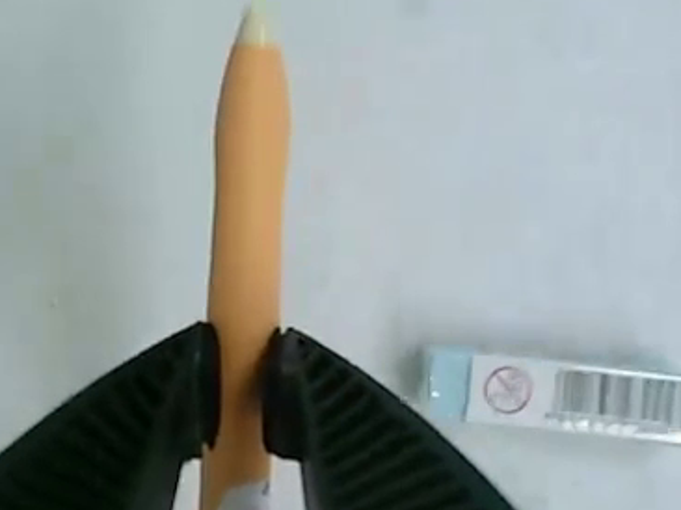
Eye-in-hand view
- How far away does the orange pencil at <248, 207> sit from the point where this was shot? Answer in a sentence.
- The z-distance from the camera to the orange pencil at <248, 207> is 13.4 cm.
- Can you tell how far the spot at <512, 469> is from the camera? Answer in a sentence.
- The scene depth at the spot at <512, 469> is 20.1 cm.
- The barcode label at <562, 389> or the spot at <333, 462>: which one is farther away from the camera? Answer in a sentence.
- Checking the barcode label at <562, 389> against the spot at <333, 462>, the farther from the camera turns out to be the barcode label at <562, 389>.
